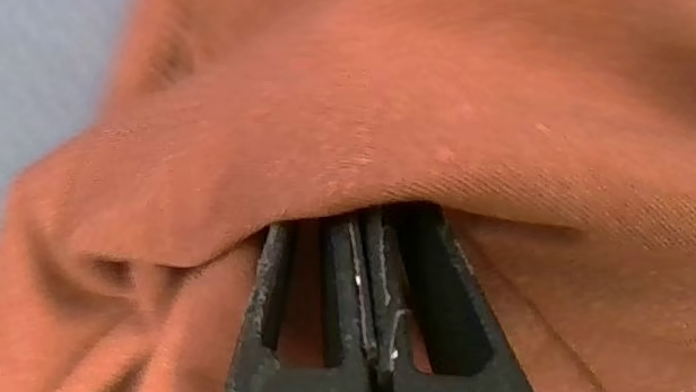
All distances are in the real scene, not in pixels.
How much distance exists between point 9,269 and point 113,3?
114 millimetres

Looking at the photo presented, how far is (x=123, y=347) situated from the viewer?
0.544 ft

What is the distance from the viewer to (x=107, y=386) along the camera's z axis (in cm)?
16.7

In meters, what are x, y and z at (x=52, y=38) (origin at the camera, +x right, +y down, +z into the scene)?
(-0.103, -0.055, 0.241)

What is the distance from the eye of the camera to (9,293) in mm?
168

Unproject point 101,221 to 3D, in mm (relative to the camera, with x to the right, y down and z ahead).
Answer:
(-52, 5, 149)

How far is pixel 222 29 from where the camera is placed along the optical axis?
177 mm

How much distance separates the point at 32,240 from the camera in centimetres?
16.4

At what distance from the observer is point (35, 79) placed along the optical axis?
23.9cm

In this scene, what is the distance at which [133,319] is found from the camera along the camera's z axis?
165 mm

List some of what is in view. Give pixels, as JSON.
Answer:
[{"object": "garment", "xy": [519, 45]}]

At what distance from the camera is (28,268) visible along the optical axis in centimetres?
16.6
